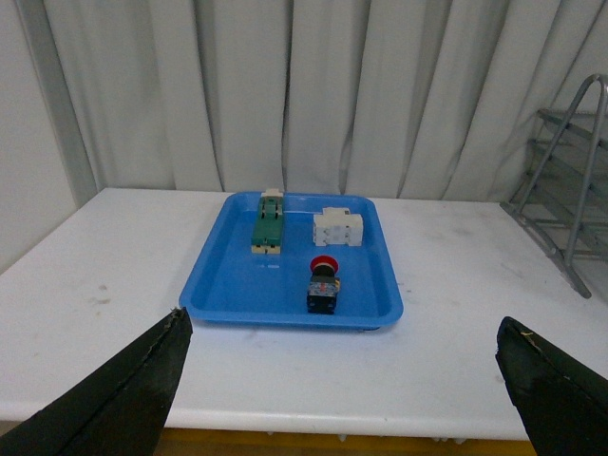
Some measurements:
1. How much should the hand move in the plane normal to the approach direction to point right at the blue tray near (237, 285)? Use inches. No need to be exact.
left: 4 / down: 10
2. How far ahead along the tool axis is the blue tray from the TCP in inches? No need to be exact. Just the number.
13
